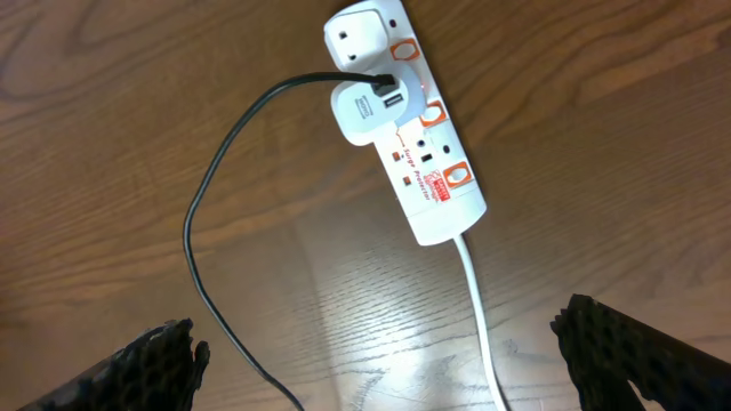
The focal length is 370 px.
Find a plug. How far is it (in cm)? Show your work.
Position in the image: (356, 35)
Endpoints: (330, 51), (385, 30)
Size in the image = √((385 - 330)² + (51 - 30)²) = 59 px
Real size ≈ 4.7 cm
Distance = focal length · real size / size in the image = 370 · 4.7 / 59 = 29.5 cm
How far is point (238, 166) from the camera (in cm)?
36.3
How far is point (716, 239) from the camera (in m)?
0.307
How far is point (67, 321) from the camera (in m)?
0.430
